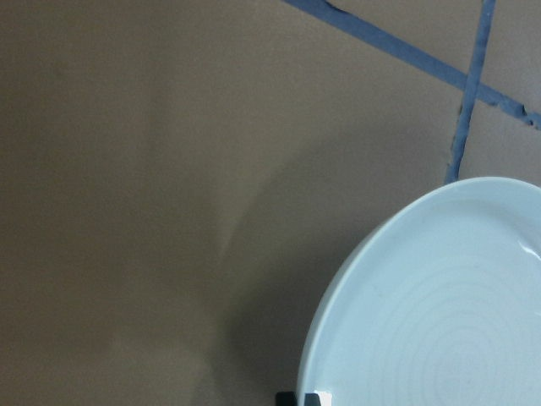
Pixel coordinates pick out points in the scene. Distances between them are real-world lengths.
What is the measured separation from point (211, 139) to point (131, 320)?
0.081m

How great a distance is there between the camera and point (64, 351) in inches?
5.87

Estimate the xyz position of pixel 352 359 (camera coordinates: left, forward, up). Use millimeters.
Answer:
(-37, 180, -71)

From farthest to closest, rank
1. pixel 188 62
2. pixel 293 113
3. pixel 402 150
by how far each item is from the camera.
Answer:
pixel 402 150 → pixel 293 113 → pixel 188 62

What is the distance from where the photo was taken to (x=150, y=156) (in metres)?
0.157

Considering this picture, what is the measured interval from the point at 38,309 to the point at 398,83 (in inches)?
7.61

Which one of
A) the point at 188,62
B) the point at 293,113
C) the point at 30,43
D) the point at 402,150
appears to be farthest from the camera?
the point at 402,150

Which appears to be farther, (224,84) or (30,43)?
(224,84)

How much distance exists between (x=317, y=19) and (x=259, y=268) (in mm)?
119

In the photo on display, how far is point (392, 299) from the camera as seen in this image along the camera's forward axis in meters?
0.185

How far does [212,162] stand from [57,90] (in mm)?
63

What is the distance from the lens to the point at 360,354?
0.181 metres

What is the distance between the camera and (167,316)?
6.47 inches

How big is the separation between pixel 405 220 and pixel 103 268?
13.0 centimetres

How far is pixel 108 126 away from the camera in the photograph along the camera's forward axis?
0.150 m

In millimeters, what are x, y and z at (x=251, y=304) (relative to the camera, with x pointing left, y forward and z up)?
(9, 179, -45)

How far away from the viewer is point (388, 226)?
0.573ft

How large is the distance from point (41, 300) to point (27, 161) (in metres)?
0.051

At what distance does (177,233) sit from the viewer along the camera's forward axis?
0.537ft

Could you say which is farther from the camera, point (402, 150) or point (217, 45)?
point (402, 150)

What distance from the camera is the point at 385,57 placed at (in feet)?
0.659

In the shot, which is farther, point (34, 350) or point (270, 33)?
point (270, 33)

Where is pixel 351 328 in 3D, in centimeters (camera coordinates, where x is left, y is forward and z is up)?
(-3.6, 17.9, -5.6)
